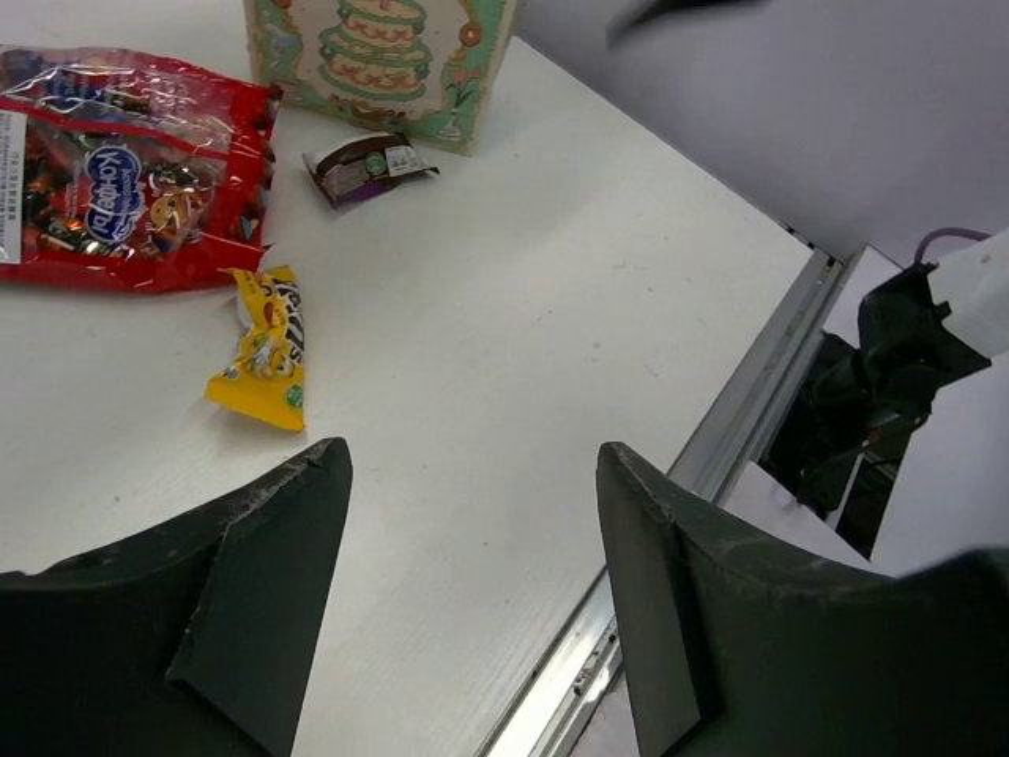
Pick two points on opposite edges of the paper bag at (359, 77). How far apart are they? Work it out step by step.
Actual size ≈ 21.1 cm
Opposite edges: (254, 77), (495, 77)
Apparent size = 495 - 254 = 241 px
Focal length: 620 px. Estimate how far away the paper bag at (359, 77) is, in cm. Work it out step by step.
Distance from the camera = focal length · actual size / apparent size = 620 · 21.1 / 241 = 54.3 cm
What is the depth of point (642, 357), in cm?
53.1
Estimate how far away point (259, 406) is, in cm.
38.3
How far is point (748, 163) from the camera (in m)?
0.747
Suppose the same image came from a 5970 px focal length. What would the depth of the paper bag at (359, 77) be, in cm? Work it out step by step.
Distance from the camera = focal length · actual size / apparent size = 5970 · 21.1 / 241 = 522.7 cm
